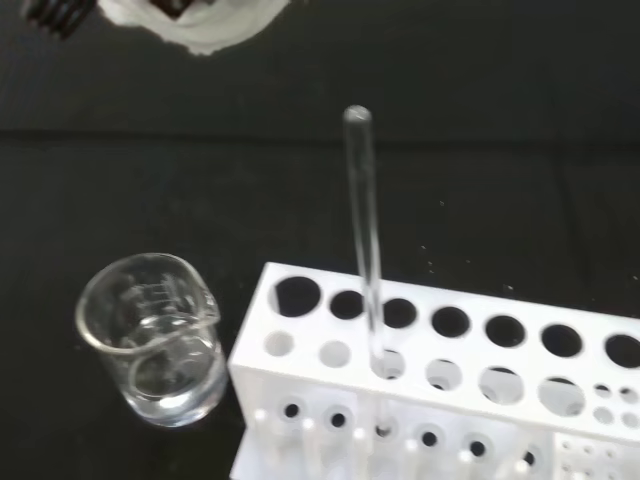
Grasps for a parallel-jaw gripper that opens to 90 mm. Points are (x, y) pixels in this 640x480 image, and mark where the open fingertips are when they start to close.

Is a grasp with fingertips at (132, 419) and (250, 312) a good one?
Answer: No

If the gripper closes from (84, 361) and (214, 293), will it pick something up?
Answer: Yes

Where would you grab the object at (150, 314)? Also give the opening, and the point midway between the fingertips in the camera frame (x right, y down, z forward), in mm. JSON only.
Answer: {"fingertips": [[76, 365], [225, 294]], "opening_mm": 90, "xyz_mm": [-98, 51, 356]}

